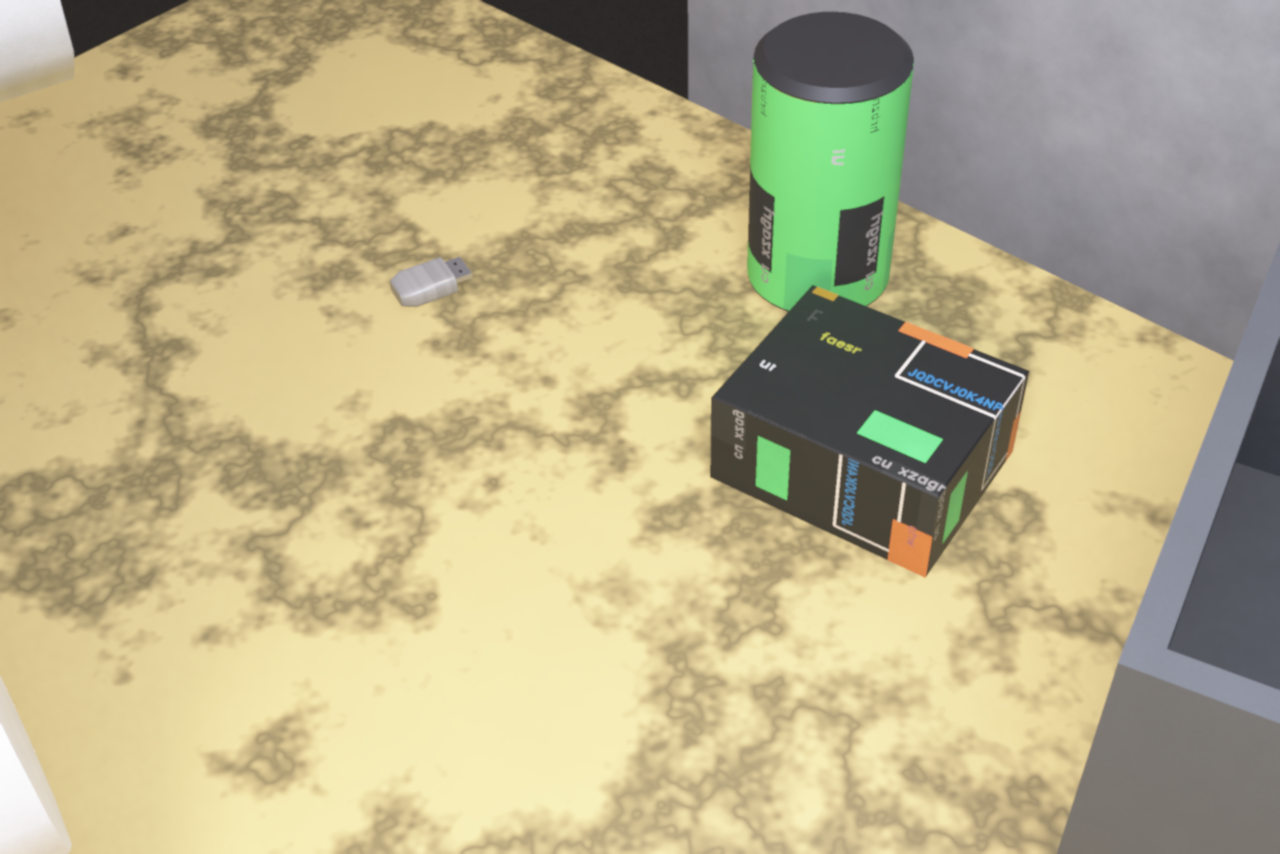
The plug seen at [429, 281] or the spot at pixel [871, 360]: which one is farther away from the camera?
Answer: plug seen at [429, 281]
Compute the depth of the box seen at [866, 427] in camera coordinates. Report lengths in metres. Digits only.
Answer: 0.599
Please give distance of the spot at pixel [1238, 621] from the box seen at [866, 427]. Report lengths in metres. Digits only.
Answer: 0.155
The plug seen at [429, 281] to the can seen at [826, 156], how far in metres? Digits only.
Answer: 0.195
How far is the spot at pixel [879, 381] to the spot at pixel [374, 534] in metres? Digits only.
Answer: 0.209
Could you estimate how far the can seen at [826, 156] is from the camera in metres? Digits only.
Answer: 0.647
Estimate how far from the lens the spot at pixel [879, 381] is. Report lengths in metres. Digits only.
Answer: 0.617
